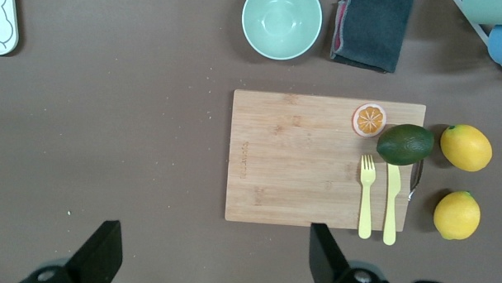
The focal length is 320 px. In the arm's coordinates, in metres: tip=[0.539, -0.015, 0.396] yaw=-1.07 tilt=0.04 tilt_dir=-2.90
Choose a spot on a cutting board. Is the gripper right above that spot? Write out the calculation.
Cutting board: at (304, 157)
Spot straight below the gripper: (233, 113)
Error right in the image ≈ 0.122 m
Error up in the image ≈ -0.079 m
Image right, in the arm's axes = (cos(yaw), sin(yaw)) = (cos(-1.07), sin(-1.07)) = (0.480, -0.877)
Image up, in the arm's axes = (-sin(yaw), cos(yaw)) = (0.877, 0.480)
Move = error right × image right + error up × image up = 0.122 × (0.480, -0.877) + (-0.079) × (0.877, 0.480) = (-0.011, -0.145) m
Target = tip + move = (0.539, -0.015) + (-0.011, -0.145) = (0.528, -0.160) m
Length of the move = √((-0.011)² + (-0.145)²) = 0.145 m
Lined up (within 0.02 m)? 0.145 ≥ 0.02, so no
